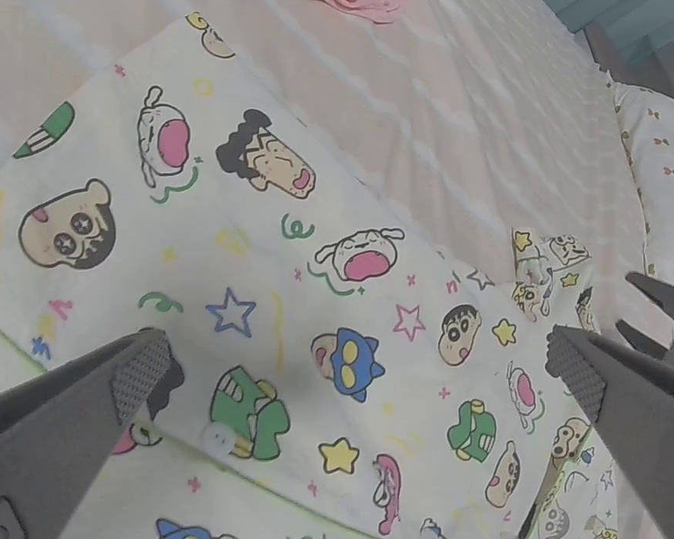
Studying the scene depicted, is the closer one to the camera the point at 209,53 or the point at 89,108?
the point at 89,108

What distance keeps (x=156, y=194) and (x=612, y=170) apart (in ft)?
2.614

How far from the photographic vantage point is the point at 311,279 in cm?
24.0

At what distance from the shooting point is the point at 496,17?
0.573 m

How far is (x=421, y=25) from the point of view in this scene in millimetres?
391

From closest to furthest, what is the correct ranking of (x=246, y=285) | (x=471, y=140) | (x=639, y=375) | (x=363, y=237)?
(x=639, y=375), (x=246, y=285), (x=363, y=237), (x=471, y=140)

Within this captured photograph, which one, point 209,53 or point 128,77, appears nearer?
point 128,77

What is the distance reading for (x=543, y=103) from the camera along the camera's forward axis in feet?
1.895

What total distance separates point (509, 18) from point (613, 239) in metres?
0.453

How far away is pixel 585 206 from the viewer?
21.80 inches

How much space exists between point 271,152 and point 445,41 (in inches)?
11.54

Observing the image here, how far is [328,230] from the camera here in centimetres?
24.7

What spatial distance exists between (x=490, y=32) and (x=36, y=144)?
0.629 m

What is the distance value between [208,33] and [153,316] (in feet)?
0.568

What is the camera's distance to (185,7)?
0.234 m

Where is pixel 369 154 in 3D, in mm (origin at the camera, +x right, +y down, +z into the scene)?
(25, -88, 302)

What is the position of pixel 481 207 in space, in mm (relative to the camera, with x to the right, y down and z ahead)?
(140, -55, 374)

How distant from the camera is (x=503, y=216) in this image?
1.315 ft

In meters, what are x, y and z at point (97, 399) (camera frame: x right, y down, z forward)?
(-0.047, 0.028, 0.076)

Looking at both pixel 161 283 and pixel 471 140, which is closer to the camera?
pixel 161 283

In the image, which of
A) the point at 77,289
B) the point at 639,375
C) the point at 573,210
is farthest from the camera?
the point at 573,210

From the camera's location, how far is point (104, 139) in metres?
0.183

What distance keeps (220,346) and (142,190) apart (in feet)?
0.291
